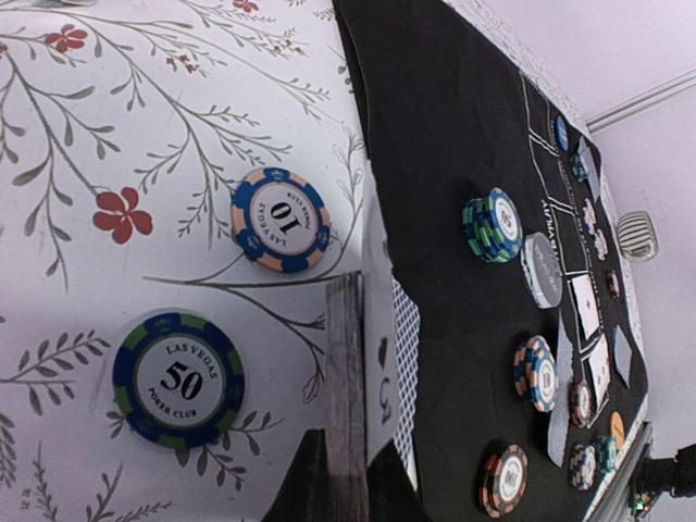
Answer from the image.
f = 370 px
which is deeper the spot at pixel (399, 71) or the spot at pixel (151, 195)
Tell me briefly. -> The spot at pixel (399, 71).
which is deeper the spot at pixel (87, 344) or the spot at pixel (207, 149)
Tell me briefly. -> The spot at pixel (207, 149).
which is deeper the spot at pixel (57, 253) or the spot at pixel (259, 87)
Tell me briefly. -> The spot at pixel (259, 87).
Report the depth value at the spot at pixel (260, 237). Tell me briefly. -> Close to 12.4 cm.
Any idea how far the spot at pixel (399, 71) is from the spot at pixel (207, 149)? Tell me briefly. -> Around 13.9 cm.
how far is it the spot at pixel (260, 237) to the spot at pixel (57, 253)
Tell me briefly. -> Somewhere around 6.7 cm.
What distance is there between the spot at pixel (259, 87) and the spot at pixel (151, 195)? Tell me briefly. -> Just about 6.9 cm.
